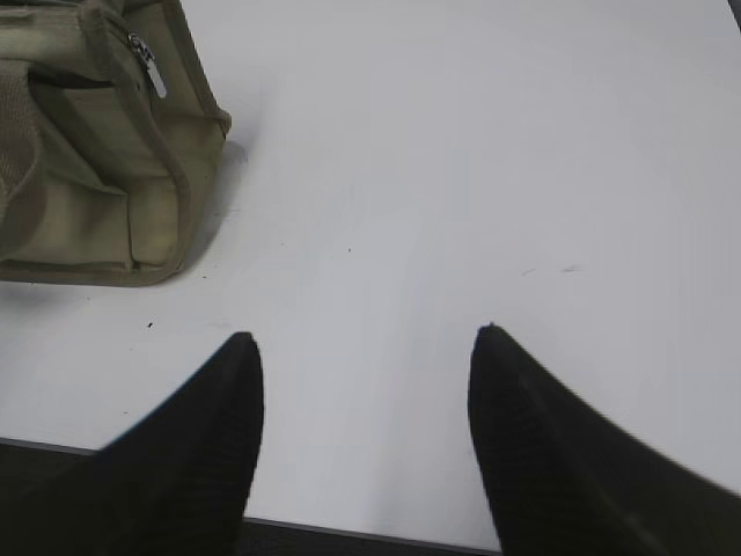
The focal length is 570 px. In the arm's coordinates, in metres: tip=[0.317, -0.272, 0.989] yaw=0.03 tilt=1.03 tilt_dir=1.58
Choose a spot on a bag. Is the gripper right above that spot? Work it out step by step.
Bag: pixel (103, 174)
Going straight down, the gripper lands at: (345, 546)
Gap right in the picture ≈ -0.164 m
Gap up in the picture ≈ 0.215 m
Picture right, in the arm's axes = (cos(yaw), sin(yaw)) = (cos(0.03), sin(0.03)) = (1.000, 0.030)
Picture up, in the arm's axes = (-sin(yaw), cos(yaw)) = (-0.030, 1.000)
Move = gap right × picture right + gap up × picture up = -0.164 × (1.000, 0.030) + 0.215 × (-0.030, 1.000) = (-0.170, 0.210) m
New position = tip + move = (0.317, -0.272) + (-0.170, 0.210) = (0.147, -0.062) m
Distance to move = √((-0.170)² + 0.210²) = 0.270 m
Lined up (within 0.02 m)? 0.270 ≥ 0.02, so no
